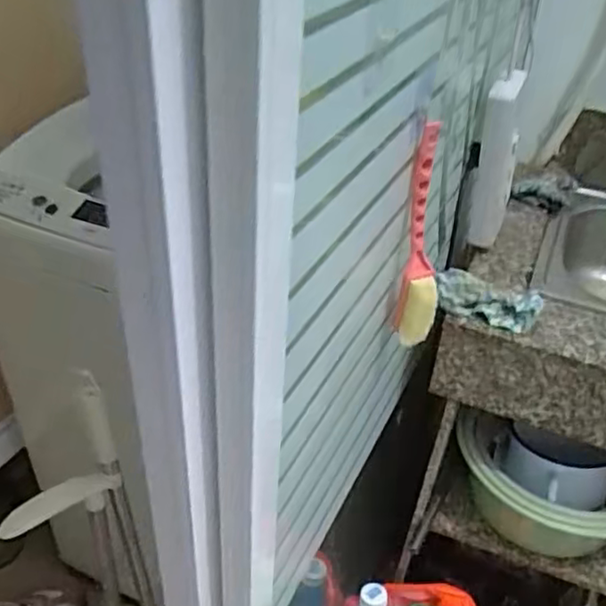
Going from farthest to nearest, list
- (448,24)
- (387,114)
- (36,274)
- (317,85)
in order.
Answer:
(36,274) > (448,24) > (387,114) > (317,85)

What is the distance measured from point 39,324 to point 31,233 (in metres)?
0.166

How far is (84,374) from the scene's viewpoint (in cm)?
61.9

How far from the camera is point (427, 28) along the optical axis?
1.724 ft

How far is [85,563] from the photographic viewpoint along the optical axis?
49.59 inches

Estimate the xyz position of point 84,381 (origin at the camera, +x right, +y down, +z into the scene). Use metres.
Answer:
(-0.201, 0.075, 0.624)

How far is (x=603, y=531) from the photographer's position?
0.857m

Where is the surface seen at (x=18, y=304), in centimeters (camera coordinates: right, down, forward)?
(-38.0, 0.5, 92.1)

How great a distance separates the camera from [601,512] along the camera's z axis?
87.2 cm

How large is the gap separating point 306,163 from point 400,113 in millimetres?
175

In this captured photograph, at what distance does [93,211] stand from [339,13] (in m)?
0.576

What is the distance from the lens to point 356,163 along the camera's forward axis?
0.456 metres

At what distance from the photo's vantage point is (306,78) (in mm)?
351

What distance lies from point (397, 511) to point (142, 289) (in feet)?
3.055

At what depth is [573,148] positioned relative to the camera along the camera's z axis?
119.9cm

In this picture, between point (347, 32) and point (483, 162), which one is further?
point (483, 162)

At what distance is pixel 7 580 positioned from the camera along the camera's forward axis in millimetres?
1261

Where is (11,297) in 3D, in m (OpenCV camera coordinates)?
(-0.389, -0.004, 0.921)

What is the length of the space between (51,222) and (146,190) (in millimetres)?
546

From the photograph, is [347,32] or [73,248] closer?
[347,32]

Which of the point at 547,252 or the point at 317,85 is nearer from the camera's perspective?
the point at 317,85

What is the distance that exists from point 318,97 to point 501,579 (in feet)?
3.357

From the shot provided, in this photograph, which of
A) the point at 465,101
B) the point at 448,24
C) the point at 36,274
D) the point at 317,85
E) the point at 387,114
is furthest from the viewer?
the point at 36,274
